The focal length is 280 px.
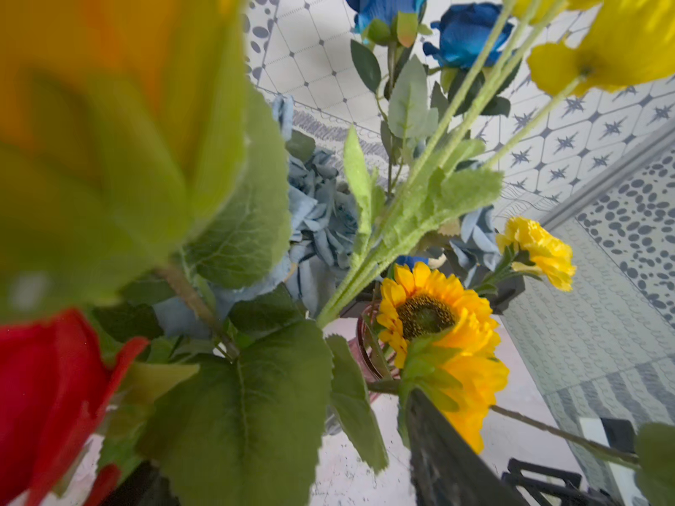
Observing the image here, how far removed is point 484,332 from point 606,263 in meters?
0.79

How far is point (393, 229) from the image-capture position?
0.15m

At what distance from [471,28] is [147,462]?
322mm

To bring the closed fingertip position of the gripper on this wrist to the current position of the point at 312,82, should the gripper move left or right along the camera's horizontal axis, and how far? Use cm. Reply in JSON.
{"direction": "left", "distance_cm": 3.1}

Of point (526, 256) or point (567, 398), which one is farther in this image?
point (567, 398)

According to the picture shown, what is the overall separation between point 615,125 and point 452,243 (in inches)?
27.23

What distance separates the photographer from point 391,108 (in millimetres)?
237

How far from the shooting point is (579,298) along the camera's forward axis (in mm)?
752

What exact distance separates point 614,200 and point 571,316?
0.27 meters

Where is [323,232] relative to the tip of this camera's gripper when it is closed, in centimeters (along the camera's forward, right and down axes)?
(9.4, -0.1, -6.2)

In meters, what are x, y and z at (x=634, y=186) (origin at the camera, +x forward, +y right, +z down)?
(0.695, 0.656, -0.140)

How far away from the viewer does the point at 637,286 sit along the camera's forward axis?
2.189 ft

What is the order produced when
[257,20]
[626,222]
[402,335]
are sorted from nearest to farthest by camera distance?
[402,335], [257,20], [626,222]

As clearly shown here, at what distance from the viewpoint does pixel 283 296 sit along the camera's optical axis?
0.14 m

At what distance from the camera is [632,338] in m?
0.67

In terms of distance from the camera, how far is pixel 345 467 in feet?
1.39

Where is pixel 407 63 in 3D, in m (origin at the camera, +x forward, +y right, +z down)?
(0.223, 0.053, -0.137)

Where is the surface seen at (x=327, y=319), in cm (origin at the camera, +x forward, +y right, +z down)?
(19.3, -0.8, 4.2)

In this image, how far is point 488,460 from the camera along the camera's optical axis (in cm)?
55.1

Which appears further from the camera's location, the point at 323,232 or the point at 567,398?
the point at 567,398

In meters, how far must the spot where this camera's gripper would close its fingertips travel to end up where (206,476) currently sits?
0.04

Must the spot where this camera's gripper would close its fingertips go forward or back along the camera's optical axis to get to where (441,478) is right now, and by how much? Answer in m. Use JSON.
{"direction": "back", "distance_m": 0.020}

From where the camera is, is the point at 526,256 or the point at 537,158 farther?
the point at 537,158

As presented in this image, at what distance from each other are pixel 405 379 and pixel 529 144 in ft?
2.12

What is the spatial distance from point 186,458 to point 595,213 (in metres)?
0.96

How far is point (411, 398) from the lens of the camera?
0.307 ft

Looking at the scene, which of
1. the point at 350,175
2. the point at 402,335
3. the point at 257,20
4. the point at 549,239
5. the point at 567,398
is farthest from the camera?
the point at 567,398
